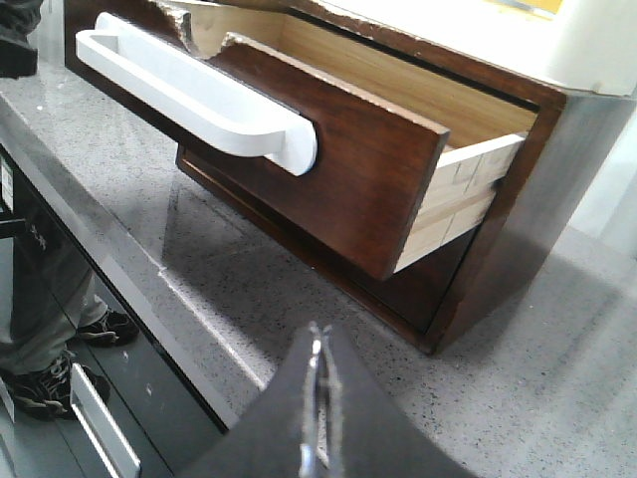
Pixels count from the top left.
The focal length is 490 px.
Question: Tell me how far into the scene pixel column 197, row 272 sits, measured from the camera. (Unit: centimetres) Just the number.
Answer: 38.9

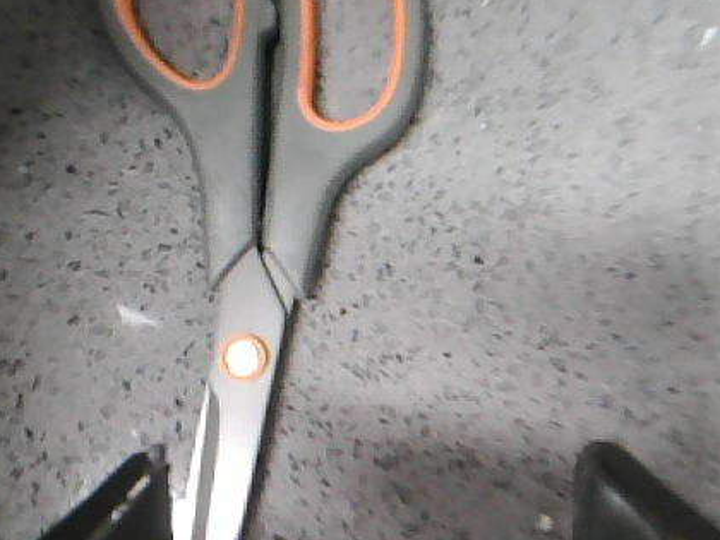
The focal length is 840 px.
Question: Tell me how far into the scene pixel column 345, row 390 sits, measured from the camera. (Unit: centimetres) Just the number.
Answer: 19.1

